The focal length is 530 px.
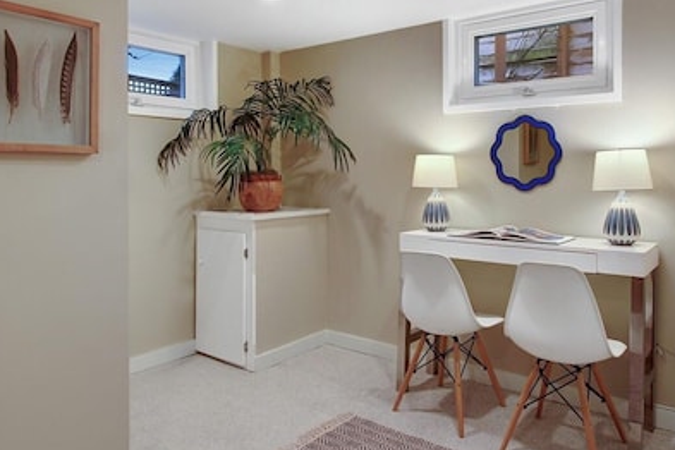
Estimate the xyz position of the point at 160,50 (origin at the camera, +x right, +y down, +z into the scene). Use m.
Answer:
(-1.19, -1.20, 3.69)

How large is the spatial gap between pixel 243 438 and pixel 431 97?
218cm

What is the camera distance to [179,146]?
371 cm

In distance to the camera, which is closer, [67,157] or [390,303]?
[67,157]

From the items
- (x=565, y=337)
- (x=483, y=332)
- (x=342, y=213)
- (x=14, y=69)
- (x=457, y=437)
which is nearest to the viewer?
(x=14, y=69)

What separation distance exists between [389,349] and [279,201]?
1266 mm

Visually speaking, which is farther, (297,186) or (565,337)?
(297,186)

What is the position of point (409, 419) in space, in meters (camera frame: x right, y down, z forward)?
(0.38, 0.98, 2.77)

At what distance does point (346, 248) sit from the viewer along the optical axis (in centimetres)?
388

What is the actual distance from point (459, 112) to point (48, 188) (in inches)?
86.7

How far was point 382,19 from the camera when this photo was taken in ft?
10.5

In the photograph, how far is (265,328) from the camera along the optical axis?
11.7 ft

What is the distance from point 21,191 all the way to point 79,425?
2.67 feet

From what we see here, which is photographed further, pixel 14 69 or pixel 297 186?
pixel 297 186

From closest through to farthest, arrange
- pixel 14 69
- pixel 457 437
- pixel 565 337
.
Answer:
pixel 14 69 < pixel 565 337 < pixel 457 437

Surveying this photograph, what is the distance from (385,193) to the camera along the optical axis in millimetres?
3603

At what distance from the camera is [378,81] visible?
355 centimetres

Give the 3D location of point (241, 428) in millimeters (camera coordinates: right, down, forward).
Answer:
(-451, 987, 2789)

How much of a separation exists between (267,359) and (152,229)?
114cm

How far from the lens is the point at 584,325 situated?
6.80 ft

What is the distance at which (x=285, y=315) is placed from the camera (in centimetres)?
372

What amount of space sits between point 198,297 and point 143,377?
1.93 feet

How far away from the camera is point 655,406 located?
8.25 ft
